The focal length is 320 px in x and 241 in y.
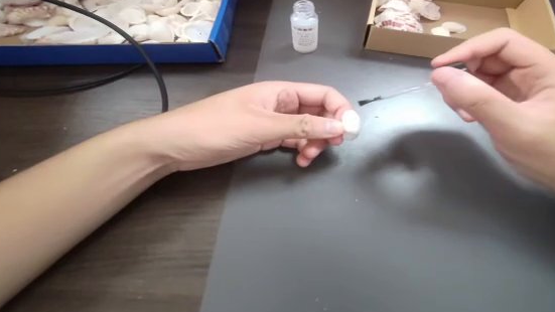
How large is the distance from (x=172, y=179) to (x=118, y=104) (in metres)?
0.107

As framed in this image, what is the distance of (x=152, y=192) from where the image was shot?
10.35 inches

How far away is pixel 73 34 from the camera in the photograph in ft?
0.982

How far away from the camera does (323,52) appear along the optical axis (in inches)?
11.35

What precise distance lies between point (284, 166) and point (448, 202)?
123 mm

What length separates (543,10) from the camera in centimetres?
23.5

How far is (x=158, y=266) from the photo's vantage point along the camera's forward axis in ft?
0.805

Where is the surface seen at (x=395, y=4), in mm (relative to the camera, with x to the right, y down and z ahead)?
(114, -191, 260)

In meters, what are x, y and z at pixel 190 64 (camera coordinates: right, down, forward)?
(-0.083, -0.111, 0.294)

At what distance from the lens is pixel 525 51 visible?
13.4 centimetres

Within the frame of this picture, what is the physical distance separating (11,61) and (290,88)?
0.276 metres

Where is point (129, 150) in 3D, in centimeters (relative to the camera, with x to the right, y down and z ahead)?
(-8.2, -0.6, 20.2)

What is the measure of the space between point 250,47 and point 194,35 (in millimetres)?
53

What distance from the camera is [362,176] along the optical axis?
24.3cm

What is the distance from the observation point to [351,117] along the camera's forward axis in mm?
201

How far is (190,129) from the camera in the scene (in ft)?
0.633

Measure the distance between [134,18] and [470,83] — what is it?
1.050 feet

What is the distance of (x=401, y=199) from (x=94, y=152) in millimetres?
196
